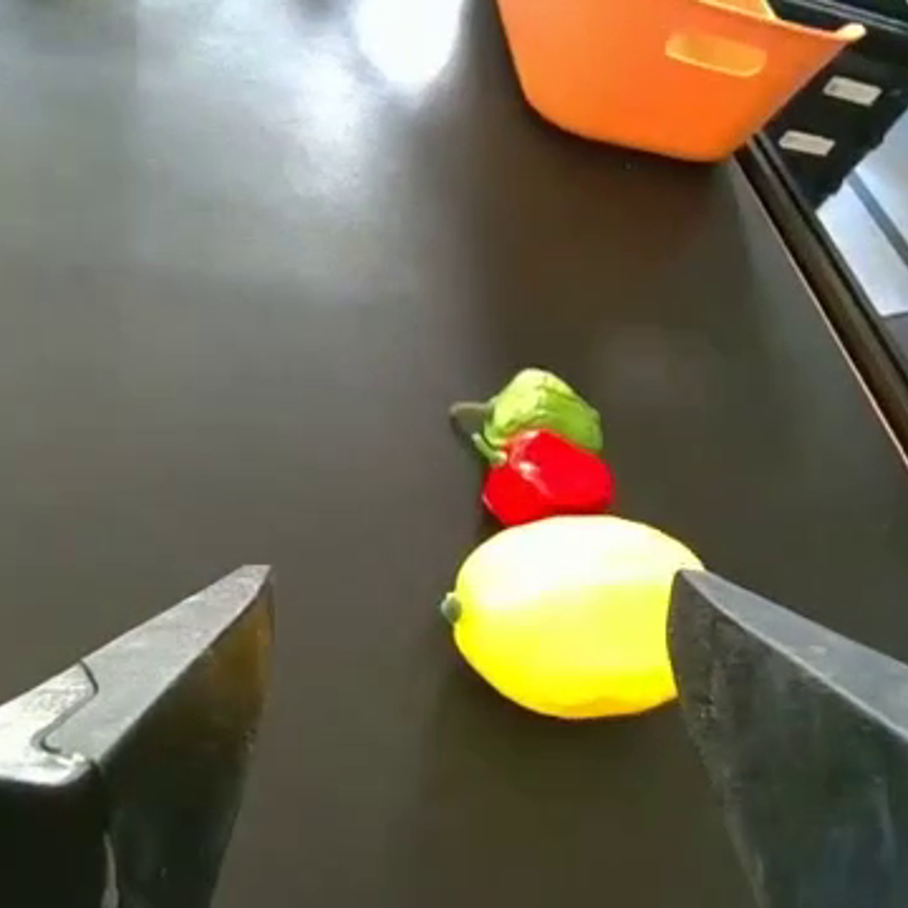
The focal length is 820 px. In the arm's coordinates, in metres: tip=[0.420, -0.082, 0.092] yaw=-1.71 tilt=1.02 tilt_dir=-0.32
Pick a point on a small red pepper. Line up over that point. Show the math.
Small red pepper: at (548, 480)
Spot straight below the gripper: (305, 802)
Gap right in the picture ≈ 0.061 m
Gap up in the picture ≈ 0.088 m
Picture right, in the arm's axes = (cos(yaw), sin(yaw)) = (cos(-1.71), sin(-1.71)) = (-0.139, -0.990)
Picture up, in the arm's axes = (-sin(yaw), cos(yaw)) = (0.990, -0.139)
Move = gap right × picture right + gap up × picture up = 0.061 × (-0.139, -0.990) + 0.088 × (0.990, -0.139) = (0.079, -0.073) m
Goal = tip + move = (0.420, -0.082) + (0.079, -0.073) = (0.499, -0.155) m
Distance to move = √(0.079² + (-0.073)²) = 0.108 m
Already lined up (within 0.02 m)? 0.108 ≥ 0.02, so no
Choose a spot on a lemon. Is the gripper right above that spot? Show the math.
Lemon: at (556, 606)
Spot straight below the gripper: (305, 802)
Gap right in the picture ≈ 0.049 m
Gap up in the picture ≈ 0.038 m
Picture right, in the arm's axes = (cos(yaw), sin(yaw)) = (cos(-1.71), sin(-1.71)) = (-0.139, -0.990)
Picture up, in the arm's axes = (-sin(yaw), cos(yaw)) = (0.990, -0.139)
Move = gap right × picture right + gap up × picture up = 0.049 × (-0.139, -0.990) + 0.038 × (0.990, -0.139) = (0.031, -0.054) m
Goal = tip + move = (0.420, -0.082) + (0.031, -0.054) = (0.451, -0.136) m
Distance to move = √(0.031² + (-0.054)²) = 0.062 m
Lined up (within 0.02 m)? 0.062 ≥ 0.02, so no
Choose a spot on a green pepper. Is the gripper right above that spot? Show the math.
Green pepper: at (538, 402)
Spot straight below the gripper: (305, 802)
Gap right in the picture ≈ 0.061 m
Gap up in the picture ≈ 0.119 m
Picture right, in the arm's axes = (cos(yaw), sin(yaw)) = (cos(-1.71), sin(-1.71)) = (-0.139, -0.990)
Picture up, in the arm's axes = (-sin(yaw), cos(yaw)) = (0.990, -0.139)
Move = gap right × picture right + gap up × picture up = 0.061 × (-0.139, -0.990) + 0.119 × (0.990, -0.139) = (0.109, -0.077) m
Goal = tip + move = (0.420, -0.082) + (0.109, -0.077) = (0.529, -0.159) m
Distance to move = √(0.109² + (-0.077)²) = 0.133 m
Lined up (within 0.02 m)? 0.133 ≥ 0.02, so no
